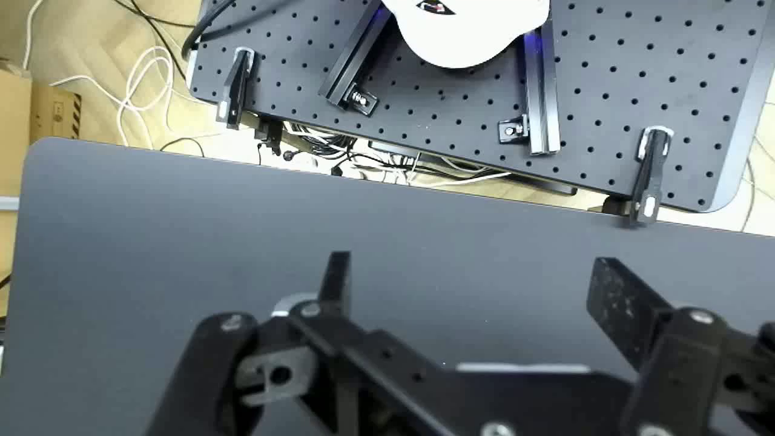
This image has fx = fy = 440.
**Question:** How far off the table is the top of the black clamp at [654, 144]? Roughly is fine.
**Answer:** 4 cm

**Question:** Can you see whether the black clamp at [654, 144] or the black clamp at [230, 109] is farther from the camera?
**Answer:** the black clamp at [230, 109]

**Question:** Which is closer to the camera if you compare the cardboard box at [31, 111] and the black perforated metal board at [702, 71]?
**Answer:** the black perforated metal board

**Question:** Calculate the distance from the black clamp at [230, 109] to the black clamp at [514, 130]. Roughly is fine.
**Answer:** 38 cm

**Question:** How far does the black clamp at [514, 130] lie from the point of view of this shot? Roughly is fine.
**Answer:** 53 cm

